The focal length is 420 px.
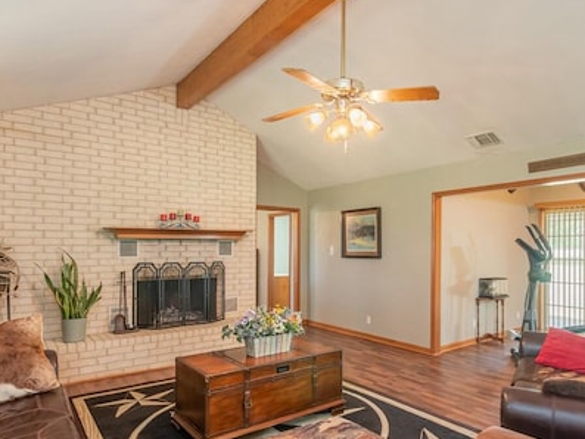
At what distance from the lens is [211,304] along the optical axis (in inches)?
211

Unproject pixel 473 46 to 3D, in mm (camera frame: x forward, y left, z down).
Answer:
(3193, -1414, -1328)

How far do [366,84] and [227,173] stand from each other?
2328mm

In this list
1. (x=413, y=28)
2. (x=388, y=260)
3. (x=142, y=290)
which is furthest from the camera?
(x=388, y=260)

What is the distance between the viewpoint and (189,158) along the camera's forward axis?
5.44 m

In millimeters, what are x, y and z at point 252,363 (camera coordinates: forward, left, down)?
(2925, 263, 1014)

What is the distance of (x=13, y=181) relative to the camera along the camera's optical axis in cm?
454

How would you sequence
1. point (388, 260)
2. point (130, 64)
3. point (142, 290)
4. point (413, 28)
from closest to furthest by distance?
1. point (413, 28)
2. point (130, 64)
3. point (142, 290)
4. point (388, 260)

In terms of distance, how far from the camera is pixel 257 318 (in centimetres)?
307

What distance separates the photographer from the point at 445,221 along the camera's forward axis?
5.36m

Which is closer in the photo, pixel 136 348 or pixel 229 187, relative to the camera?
pixel 136 348

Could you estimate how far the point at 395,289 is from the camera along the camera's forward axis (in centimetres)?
570

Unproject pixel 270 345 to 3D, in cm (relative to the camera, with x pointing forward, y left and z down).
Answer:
(308, 15, 94)

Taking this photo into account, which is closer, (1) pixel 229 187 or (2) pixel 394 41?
(2) pixel 394 41

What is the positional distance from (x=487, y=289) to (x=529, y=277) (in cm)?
61

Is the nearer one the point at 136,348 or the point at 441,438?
the point at 441,438

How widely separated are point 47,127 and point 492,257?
5.80 meters

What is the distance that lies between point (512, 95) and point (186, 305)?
4195mm

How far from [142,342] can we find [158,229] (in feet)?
4.17

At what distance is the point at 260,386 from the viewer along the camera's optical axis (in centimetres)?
288

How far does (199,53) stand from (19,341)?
2962 mm

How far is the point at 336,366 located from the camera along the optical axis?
10.6 ft

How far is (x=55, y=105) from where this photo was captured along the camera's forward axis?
4.77m
